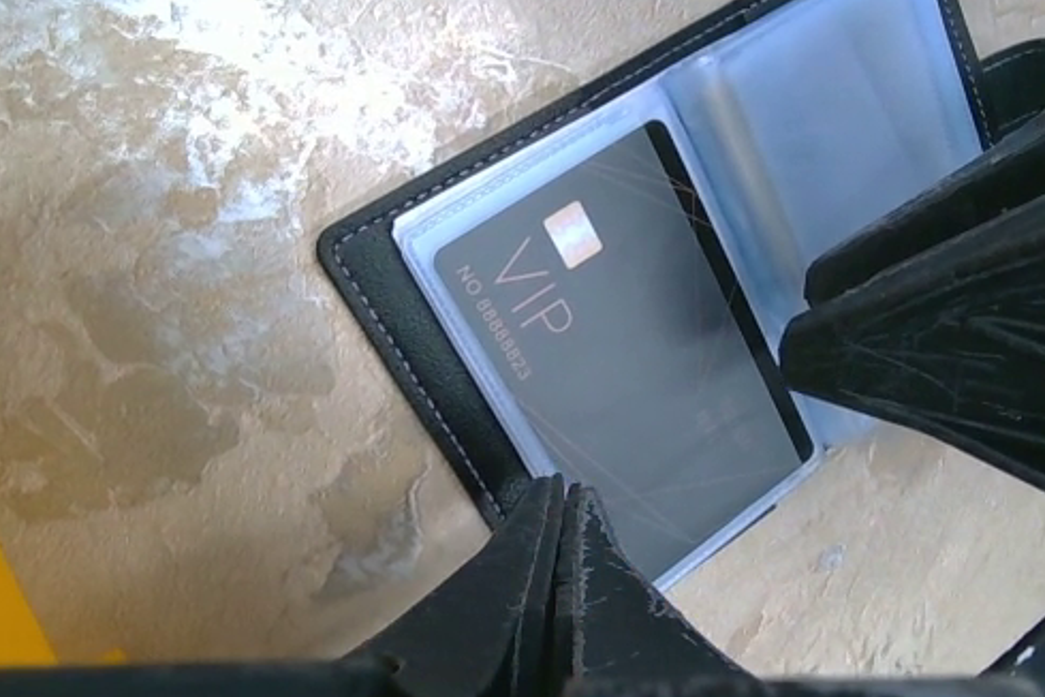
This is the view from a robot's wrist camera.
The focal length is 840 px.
Input: Does nudging the dark card seen at x=593, y=291 toward the right edge of the picture mean closing in on the wallet seen at x=821, y=99 sideways?
Output: yes
Input: If this image were projected onto a thin screen and watched from behind the screen, would the dark card seen at x=593, y=291 appear to the left or right of the wallet seen at x=821, y=99?
Output: right
